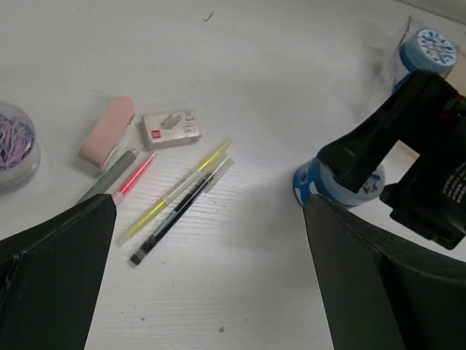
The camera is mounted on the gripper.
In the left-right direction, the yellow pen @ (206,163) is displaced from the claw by 1.0 centimetres to the left.
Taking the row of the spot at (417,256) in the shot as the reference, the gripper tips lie above it.
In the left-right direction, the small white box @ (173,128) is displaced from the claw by 4.1 centimetres to the left.
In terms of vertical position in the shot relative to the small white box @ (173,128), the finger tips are further down.
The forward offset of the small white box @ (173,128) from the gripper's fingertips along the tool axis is 17.0 centimetres.
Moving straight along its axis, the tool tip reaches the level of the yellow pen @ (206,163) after 15.0 centimetres.
